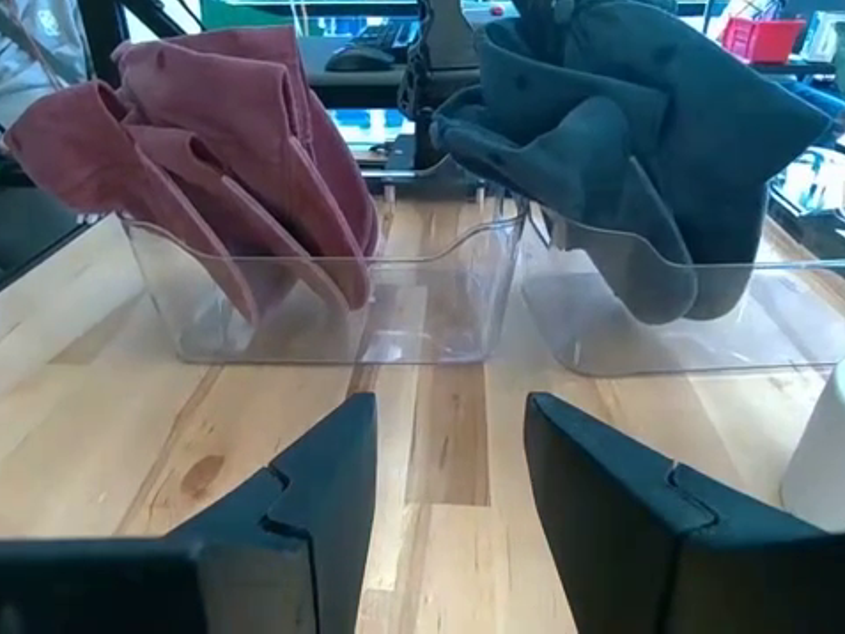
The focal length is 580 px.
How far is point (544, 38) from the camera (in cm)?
33.9
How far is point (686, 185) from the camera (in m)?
0.323
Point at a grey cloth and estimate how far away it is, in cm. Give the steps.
Pixel: (656, 135)
Edges: (480, 51), (758, 234)
Size in pixels = sqrt((758 - 480)^2 + (234 - 51)^2) = 333 px
Real size: about 19.4 cm
Depth = focal length * real size / size in pixels = 580 * 19.4 / 333 = 33.8 cm
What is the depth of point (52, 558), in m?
0.034
